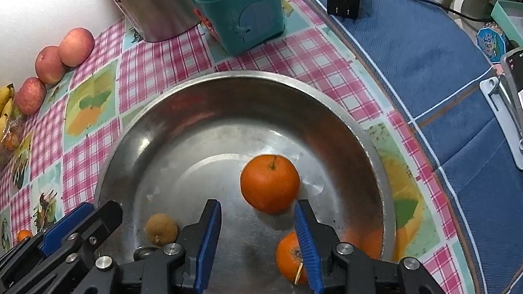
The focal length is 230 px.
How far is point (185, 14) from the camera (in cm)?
24.7
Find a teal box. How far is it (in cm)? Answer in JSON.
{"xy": [238, 1], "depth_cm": 16.6}
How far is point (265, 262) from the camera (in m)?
0.15
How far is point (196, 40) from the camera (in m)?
0.25
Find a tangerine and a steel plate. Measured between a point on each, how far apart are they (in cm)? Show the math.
Tangerine: at (270, 181), depth ≈ 14.5 cm
Steel plate: at (184, 152), depth ≈ 19.9 cm
Offset across the image ≈ 7.4 cm
Depth offset = 19.9 - 14.5 = 5.4 cm
Total distance = √(offset across the image² + depth offset²) = √(7.4² + 5.4²) = 9.2 cm
